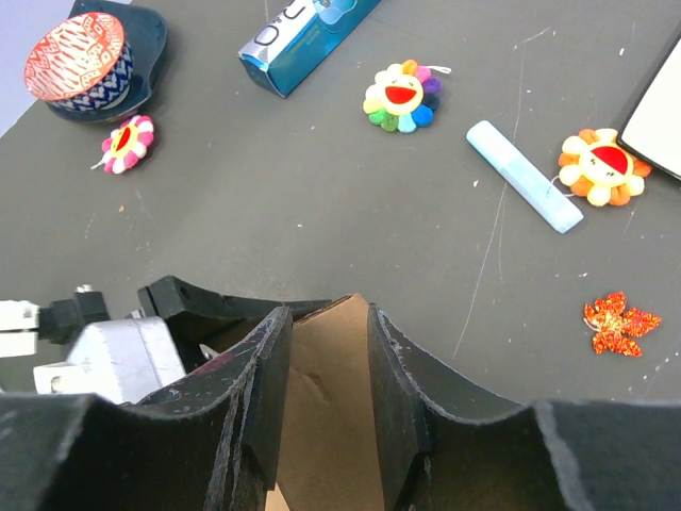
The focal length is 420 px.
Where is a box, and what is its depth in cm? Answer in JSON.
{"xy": [287, 50], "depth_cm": 40.7}
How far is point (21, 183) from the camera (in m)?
0.474
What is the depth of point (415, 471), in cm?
6.8
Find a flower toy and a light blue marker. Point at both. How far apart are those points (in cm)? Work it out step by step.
Flower toy: at (599, 170), depth: about 32.2 cm
Light blue marker: at (545, 197), depth: about 33.2 cm
Gap across the image: about 4.3 cm
Depth gap = 33.2 - 32.2 = 1.0 cm
Distance = sqrt(gap across the image^2 + depth gap^2) = sqrt(4.3^2 + 1.0^2) = 4.4 cm
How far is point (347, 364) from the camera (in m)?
0.154
